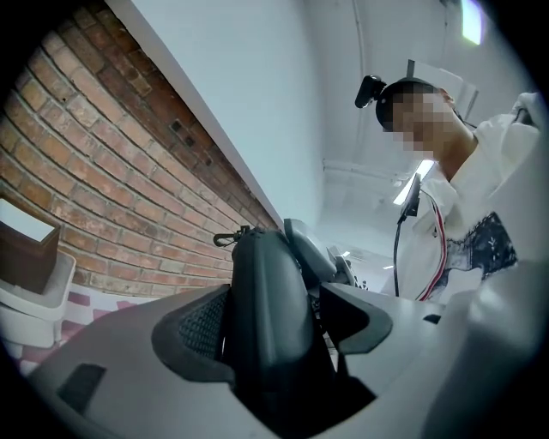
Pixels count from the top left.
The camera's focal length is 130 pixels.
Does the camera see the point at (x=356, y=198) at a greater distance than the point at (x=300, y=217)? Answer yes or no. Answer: Yes.
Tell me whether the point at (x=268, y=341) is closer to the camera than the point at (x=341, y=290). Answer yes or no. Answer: Yes.
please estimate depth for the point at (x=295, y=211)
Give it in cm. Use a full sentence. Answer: The camera depth at the point at (x=295, y=211) is 123.4 centimetres.
